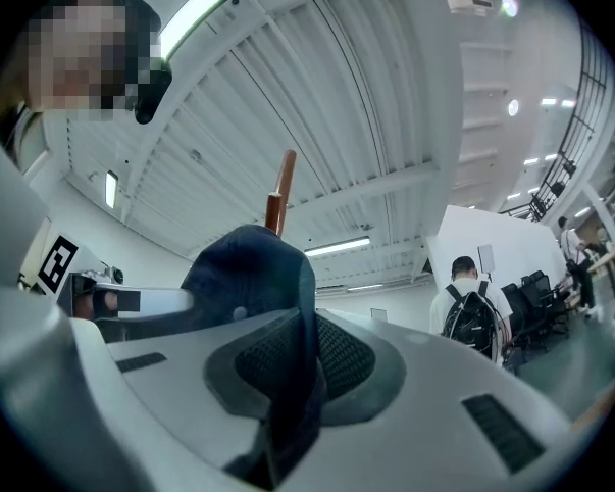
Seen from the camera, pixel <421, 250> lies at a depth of 303 cm.
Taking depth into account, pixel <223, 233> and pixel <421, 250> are 434 cm apart.
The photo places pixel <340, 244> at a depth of 256 cm.
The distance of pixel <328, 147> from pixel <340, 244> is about 154 cm.
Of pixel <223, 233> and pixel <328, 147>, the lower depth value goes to pixel <328, 147>.
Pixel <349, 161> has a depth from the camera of 145 cm.
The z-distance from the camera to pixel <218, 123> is 115 cm.
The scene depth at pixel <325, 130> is 127 cm.
